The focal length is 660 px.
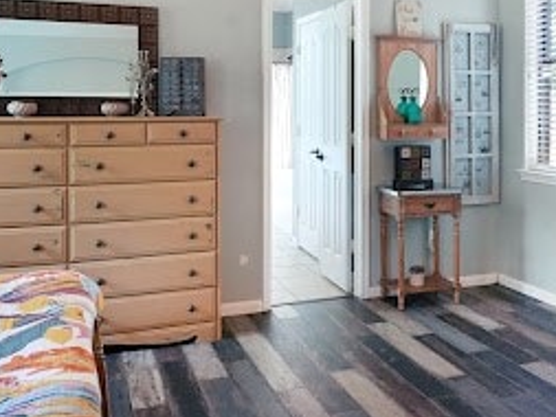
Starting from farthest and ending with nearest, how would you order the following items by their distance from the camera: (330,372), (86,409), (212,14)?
1. (212,14)
2. (330,372)
3. (86,409)

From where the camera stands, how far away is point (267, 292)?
183 inches

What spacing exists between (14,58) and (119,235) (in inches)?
47.9

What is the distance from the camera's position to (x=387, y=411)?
313cm

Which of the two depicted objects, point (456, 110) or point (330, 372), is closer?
point (330, 372)

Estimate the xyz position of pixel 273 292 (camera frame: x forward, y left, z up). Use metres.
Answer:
(5.02, 0.01, -0.60)

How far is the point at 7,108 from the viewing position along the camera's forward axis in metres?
3.93

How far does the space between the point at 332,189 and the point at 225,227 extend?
1.11 meters

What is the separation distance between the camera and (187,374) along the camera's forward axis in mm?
3643

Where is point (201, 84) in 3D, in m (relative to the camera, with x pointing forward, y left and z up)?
(4.19, 0.47, 0.80)

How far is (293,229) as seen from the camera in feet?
22.1

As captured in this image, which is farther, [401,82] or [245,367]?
[401,82]

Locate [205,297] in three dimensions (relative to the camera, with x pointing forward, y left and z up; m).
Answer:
(4.07, 0.40, -0.50)

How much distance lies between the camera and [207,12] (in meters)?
4.24

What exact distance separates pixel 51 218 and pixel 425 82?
264 centimetres

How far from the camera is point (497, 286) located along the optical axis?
5.00 meters

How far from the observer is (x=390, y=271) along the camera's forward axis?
485 centimetres

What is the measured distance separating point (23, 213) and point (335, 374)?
184 cm

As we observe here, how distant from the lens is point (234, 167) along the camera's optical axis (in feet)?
14.6

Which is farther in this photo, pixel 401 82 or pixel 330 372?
pixel 401 82

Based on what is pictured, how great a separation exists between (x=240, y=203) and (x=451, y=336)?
1599 mm

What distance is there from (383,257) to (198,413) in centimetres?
205

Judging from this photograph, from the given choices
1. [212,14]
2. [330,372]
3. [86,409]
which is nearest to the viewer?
[86,409]
